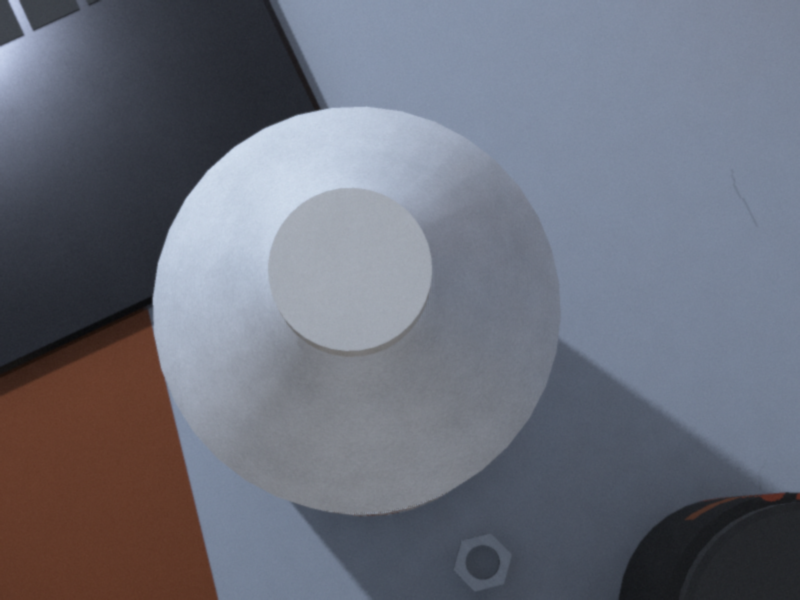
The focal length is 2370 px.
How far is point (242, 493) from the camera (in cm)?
73.8
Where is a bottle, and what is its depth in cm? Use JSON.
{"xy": [356, 310], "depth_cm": 43.2}
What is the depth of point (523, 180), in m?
0.748
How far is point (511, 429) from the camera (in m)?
0.505
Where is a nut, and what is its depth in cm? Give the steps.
Location: (500, 570)
Endpoints: (461, 540), (503, 583)
Size in pixels = sqrt((503 - 461)^2 + (583 - 540)^2) = 60 px
True size ≈ 1.8 cm
Distance = focal length * true size / size in pixels = 2370 * 1.8 / 60 = 71.1 cm
